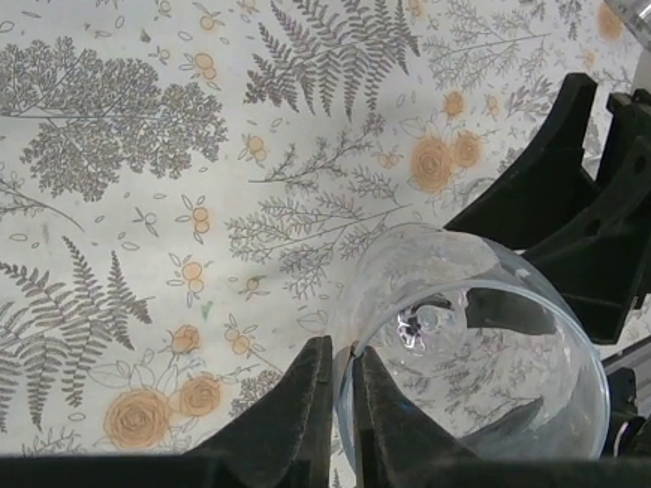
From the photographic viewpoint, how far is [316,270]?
42.5 cm

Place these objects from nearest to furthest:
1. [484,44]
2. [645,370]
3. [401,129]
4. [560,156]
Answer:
[560,156] → [401,129] → [484,44] → [645,370]

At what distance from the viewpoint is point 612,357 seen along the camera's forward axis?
61.9 centimetres

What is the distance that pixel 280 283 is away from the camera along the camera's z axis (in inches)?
16.16

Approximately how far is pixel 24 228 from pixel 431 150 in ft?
0.98

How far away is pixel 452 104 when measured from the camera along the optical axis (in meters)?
0.49

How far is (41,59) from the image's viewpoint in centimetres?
33.3

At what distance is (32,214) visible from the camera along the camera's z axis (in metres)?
0.33

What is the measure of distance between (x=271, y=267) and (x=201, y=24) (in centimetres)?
16.0

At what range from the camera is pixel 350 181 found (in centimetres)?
43.8

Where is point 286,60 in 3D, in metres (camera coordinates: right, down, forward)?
(-0.026, -0.124, 0.409)

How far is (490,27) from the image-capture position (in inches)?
19.90

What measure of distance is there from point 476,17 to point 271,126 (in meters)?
0.22

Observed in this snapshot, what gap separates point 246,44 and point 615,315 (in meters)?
0.28

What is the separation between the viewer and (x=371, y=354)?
0.428 ft

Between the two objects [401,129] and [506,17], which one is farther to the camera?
[506,17]

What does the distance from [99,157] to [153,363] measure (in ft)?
0.42

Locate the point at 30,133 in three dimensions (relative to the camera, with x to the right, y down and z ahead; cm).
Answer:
(-16.1, -6.0, 33.1)

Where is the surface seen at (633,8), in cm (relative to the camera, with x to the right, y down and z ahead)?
(12.4, -9.4, 23.6)

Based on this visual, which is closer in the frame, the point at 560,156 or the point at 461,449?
the point at 461,449

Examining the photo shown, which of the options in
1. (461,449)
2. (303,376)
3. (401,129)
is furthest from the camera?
(401,129)

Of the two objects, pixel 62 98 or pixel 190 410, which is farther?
pixel 190 410

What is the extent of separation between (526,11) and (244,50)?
279 mm
